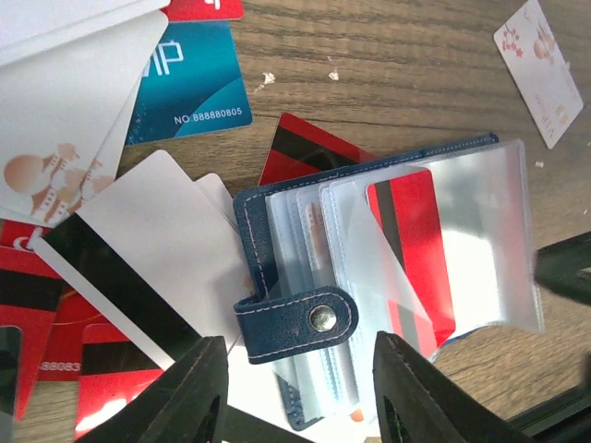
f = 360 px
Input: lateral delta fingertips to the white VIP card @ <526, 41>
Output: About 145 mm right, I think.
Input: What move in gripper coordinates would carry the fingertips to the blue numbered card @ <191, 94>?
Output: It's 42 mm left, 59 mm up and 76 mm forward.
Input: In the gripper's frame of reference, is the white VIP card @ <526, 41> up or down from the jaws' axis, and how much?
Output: In gripper coordinates, the vertical correction needed to align with the white VIP card @ <526, 41> is 81 mm up.
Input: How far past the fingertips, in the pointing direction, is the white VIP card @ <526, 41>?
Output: That'd be 185 mm.
